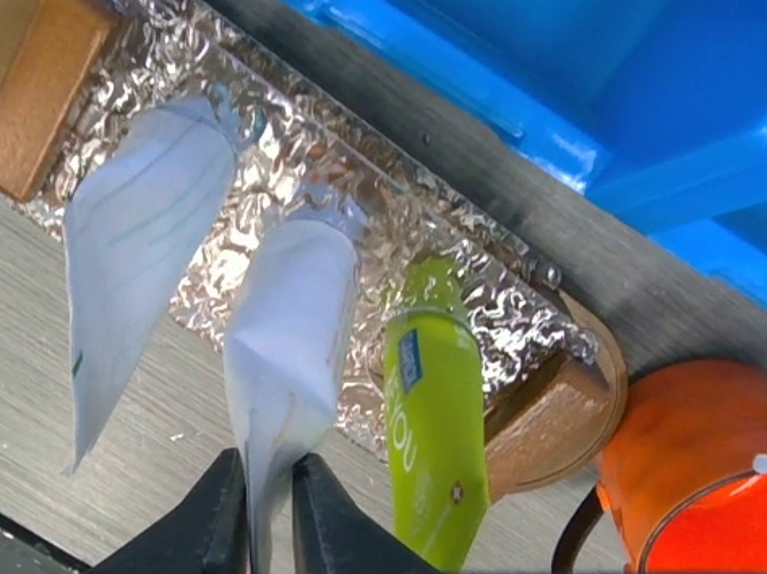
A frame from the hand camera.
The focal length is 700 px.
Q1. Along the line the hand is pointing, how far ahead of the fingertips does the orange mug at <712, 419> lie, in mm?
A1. ~72 millimeters

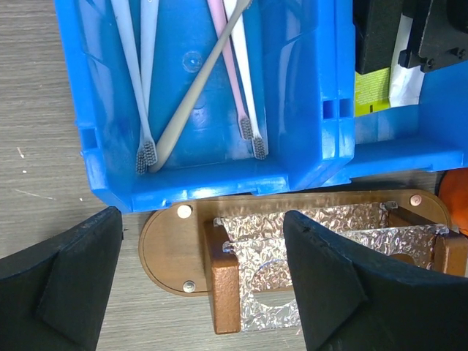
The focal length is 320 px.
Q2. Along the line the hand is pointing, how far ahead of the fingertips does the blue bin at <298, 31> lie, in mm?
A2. ~126 millimeters

